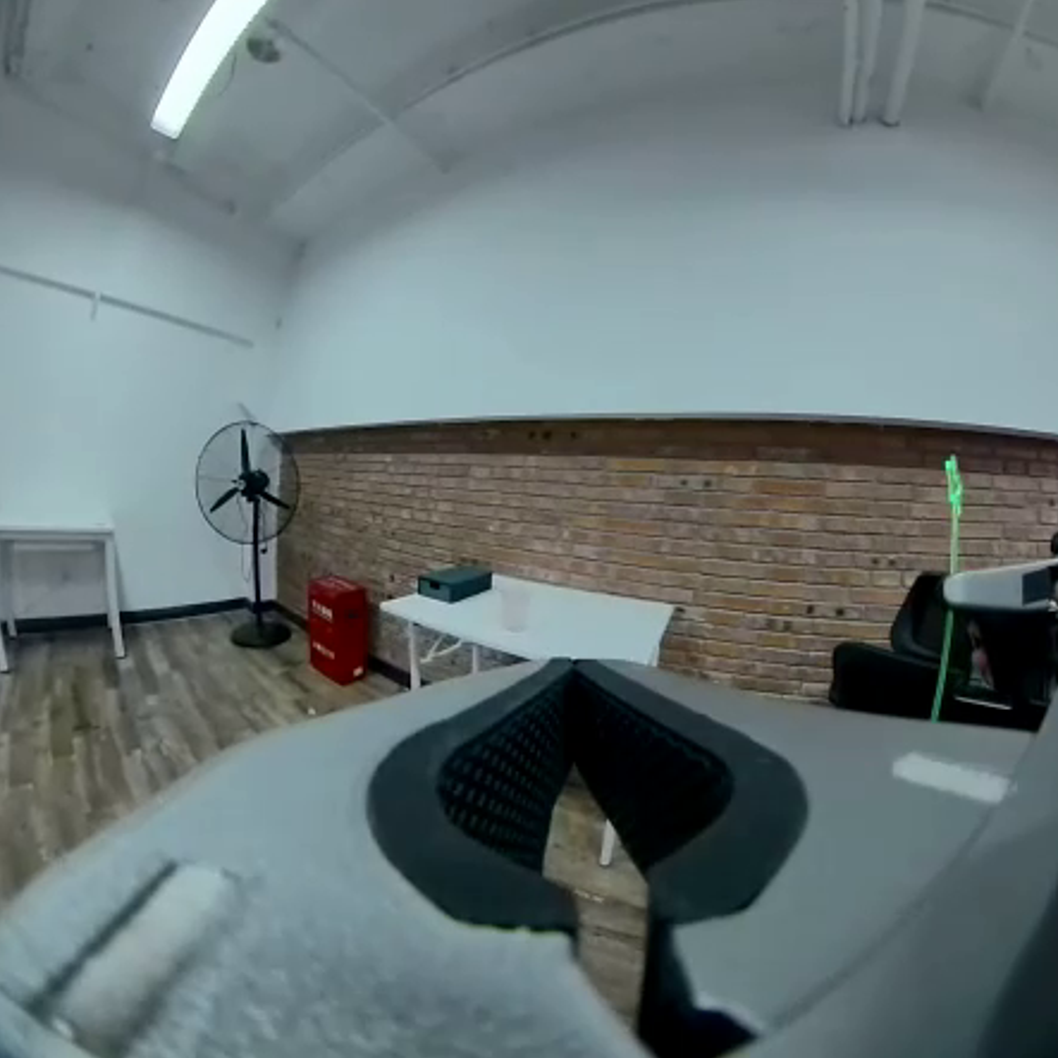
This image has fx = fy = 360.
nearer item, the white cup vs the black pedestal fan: white cup
